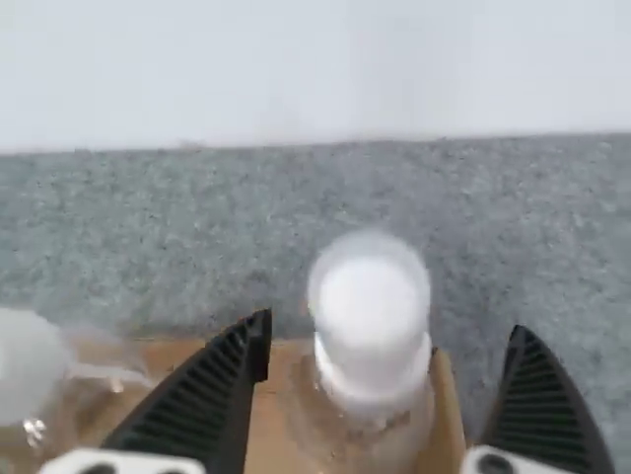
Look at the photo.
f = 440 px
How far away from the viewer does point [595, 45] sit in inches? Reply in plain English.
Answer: The depth is 11.9 inches.
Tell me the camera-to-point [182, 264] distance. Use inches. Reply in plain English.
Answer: About 12.1 inches.
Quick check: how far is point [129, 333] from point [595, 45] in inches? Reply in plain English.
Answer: Estimated: 14.3 inches.
